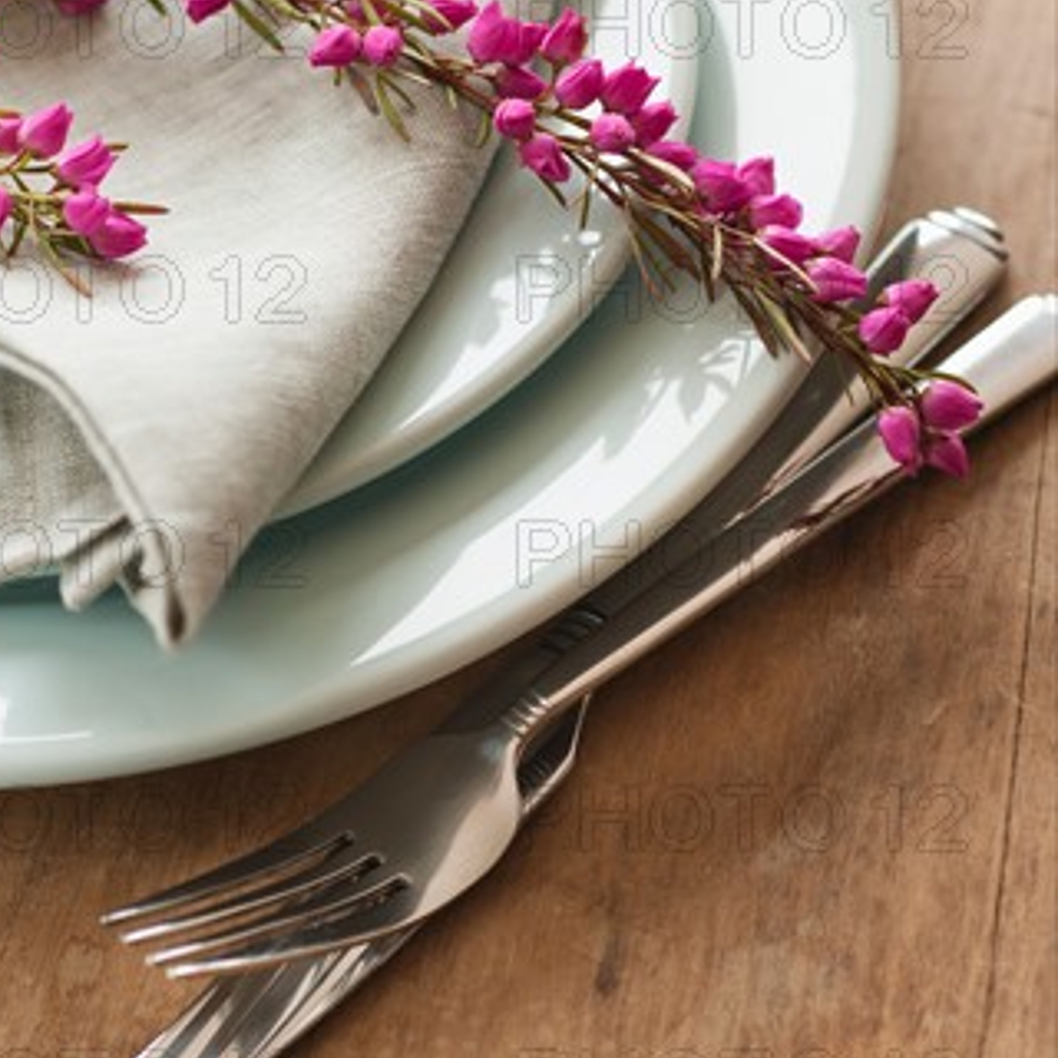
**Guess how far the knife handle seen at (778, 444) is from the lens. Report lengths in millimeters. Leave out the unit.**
608

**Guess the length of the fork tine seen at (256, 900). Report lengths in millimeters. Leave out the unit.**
41

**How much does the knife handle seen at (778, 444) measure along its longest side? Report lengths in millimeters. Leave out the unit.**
126

